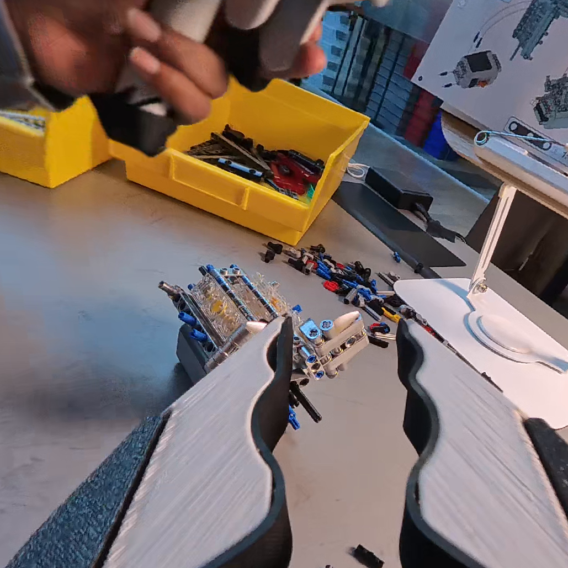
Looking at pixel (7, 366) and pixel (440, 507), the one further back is pixel (7, 366).
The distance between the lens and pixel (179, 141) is 61.7 cm.
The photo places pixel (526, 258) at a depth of 259.7 cm.
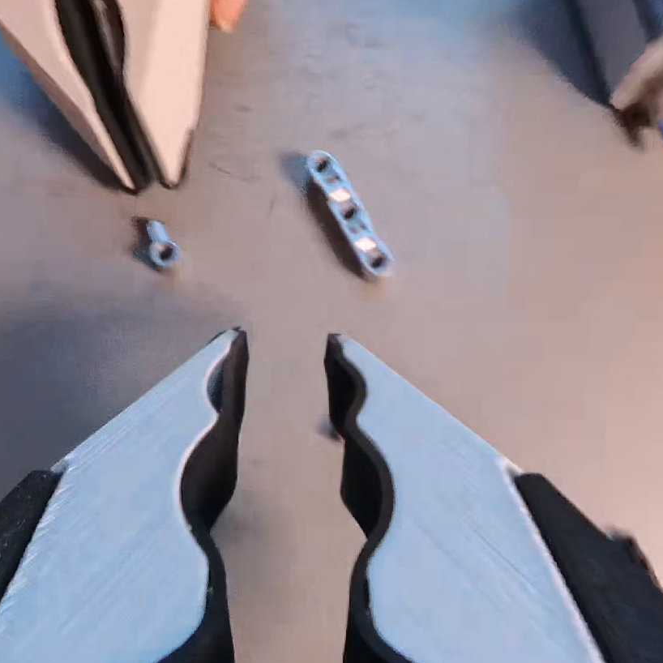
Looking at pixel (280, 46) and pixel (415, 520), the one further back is pixel (280, 46).
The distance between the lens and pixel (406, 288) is 19.0 cm.
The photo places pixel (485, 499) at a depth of 9.0 cm.
